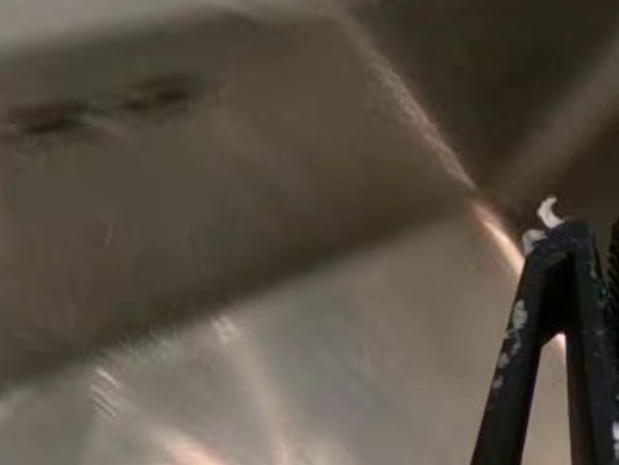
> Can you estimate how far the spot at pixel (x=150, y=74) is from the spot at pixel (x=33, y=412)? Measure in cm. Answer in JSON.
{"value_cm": 18.0}
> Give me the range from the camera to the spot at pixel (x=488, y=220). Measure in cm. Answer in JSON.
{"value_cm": 51.9}
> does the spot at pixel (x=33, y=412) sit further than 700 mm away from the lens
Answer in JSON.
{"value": false}
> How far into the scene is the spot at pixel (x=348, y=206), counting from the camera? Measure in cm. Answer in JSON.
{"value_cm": 43.5}
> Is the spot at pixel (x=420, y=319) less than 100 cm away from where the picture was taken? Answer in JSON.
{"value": true}
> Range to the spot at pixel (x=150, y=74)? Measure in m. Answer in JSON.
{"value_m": 0.280}
